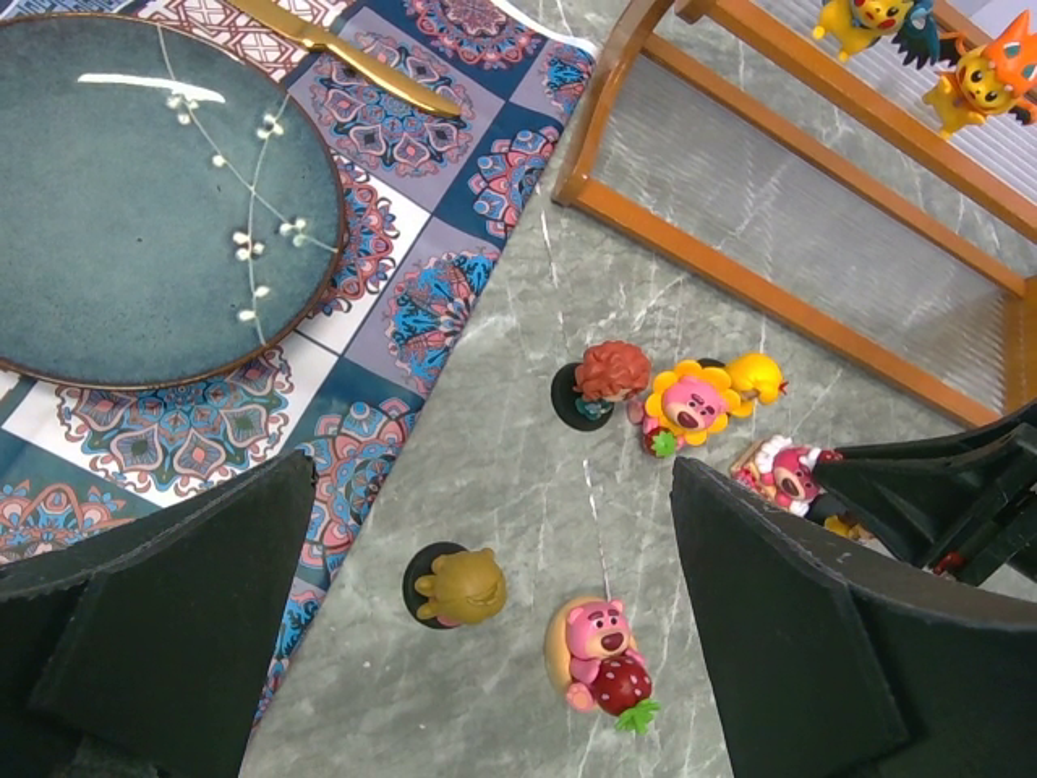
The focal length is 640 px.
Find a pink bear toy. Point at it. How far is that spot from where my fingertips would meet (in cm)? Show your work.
Where the fingertips would meet: at (490, 468), depth ≈ 14.9 cm
Pink bear toy: at (600, 632), depth ≈ 34.7 cm
Forward = object depth - fingertip depth = 34.7 - 14.9 = 19.8 cm
Right of the fingertips ≈ 5.2 cm
Down from the fingertips ≈ 11.4 cm
Straight-line distance = sqrt(forward^2 + right^2 + down^2) = sqrt(19.8^2 + 5.2^2 + 11.4^2) = 23.4 cm
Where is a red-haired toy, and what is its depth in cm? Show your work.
Pixel: (613, 373)
Edges: (581, 361), (617, 403)
Span in the image = sqrt((617 - 581)^2 + (403 - 361)^2) = 55 px
True span ≈ 3.4 cm
Distance from the camera = focal length * true span / span in the image = 640 * 3.4 / 55 = 39.6 cm
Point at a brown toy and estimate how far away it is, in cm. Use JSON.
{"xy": [456, 587], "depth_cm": 30.8}
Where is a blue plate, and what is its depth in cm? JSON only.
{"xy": [149, 274], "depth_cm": 33.0}
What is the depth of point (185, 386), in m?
0.331
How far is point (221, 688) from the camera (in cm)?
10.4
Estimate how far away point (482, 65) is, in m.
0.460
